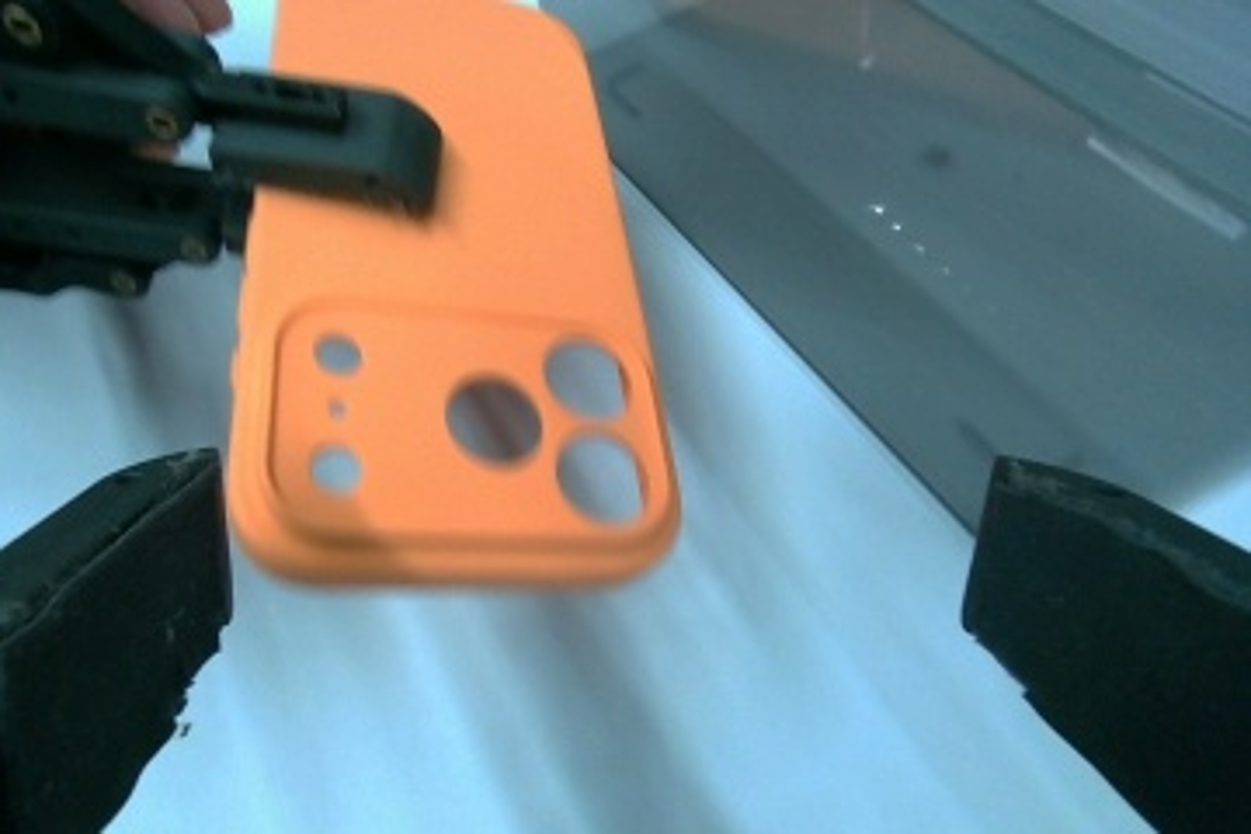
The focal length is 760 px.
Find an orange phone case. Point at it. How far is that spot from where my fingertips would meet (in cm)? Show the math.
Where the fingertips would meet: at (580, 460), depth ≈ 11.2 cm
Orange phone case: at (453, 439), depth ≈ 12.0 cm
Forward = object depth - fingertip depth = 12.0 - 11.2 = 0.8 cm
Right of the fingertips ≈ -1.9 cm
Down from the fingertips ≈ -0.3 cm
Total distance = √(forward² + right² + down²) = √(0.8² + (-1.9)² + (-0.3)²) = 2.1 cm
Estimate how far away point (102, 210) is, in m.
0.15
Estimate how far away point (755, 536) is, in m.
0.18
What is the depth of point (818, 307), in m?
0.21
